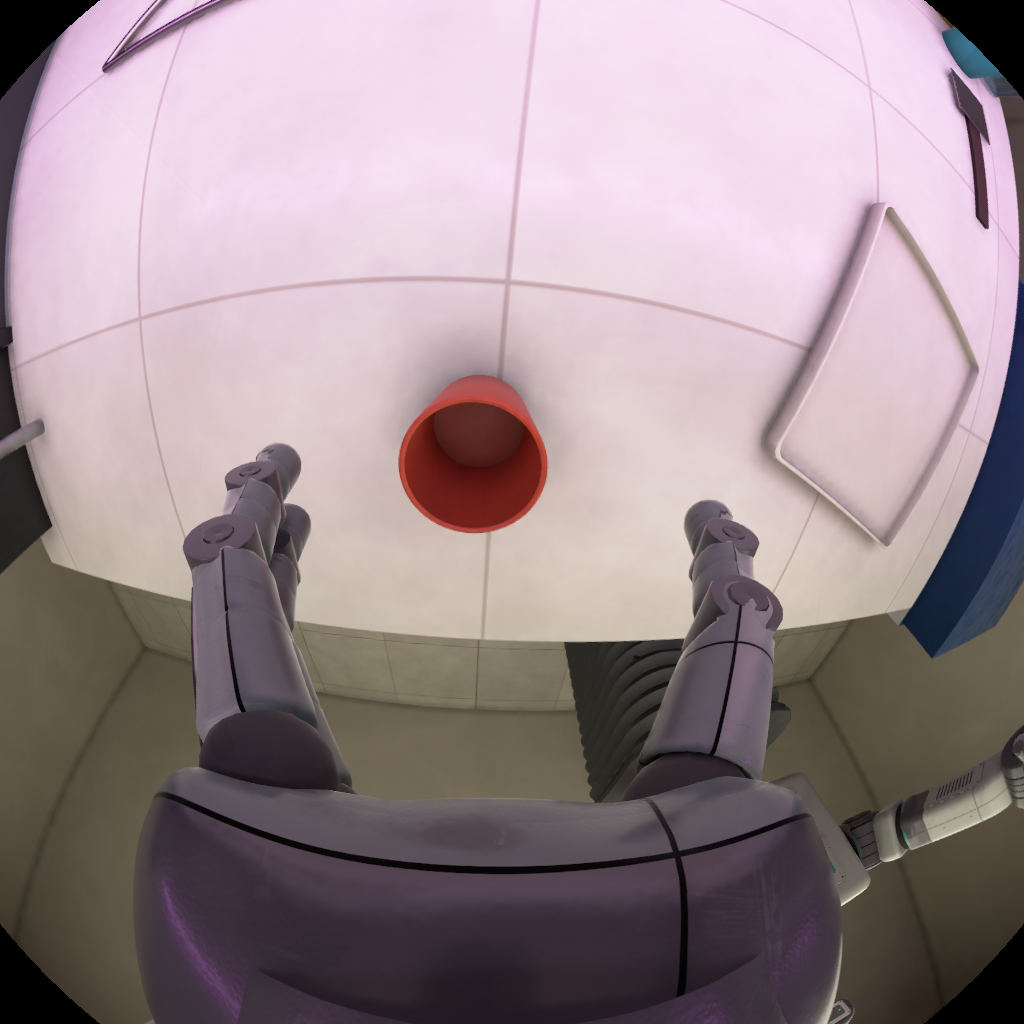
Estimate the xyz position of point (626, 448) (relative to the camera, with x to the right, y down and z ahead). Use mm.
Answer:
(81, -45, 269)

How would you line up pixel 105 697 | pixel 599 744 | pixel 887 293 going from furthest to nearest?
pixel 105 697 > pixel 599 744 > pixel 887 293

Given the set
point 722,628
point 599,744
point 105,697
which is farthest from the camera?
point 105,697

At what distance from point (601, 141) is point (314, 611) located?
0.441 m

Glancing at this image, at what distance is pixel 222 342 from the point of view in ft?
0.702

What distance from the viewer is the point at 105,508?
27.3 cm

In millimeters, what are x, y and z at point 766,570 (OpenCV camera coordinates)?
(252, 58, 334)

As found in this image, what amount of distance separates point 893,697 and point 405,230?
2.656 meters

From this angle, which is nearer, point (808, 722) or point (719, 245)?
point (719, 245)

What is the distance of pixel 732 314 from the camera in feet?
0.721

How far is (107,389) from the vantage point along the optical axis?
21.4 cm

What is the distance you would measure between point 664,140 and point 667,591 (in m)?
0.360

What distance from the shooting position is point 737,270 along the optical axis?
20.4 centimetres

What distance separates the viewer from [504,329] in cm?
22.7

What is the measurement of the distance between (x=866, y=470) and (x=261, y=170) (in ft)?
1.839

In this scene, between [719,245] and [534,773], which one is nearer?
[719,245]

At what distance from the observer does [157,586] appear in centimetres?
32.6

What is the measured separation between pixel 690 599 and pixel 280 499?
352 millimetres

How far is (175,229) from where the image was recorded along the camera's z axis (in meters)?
0.163

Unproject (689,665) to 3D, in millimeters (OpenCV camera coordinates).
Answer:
(34, 29, 67)

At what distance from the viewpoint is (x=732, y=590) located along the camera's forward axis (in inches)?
3.15

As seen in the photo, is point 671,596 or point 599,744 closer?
point 671,596

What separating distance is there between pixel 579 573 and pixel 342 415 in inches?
8.69
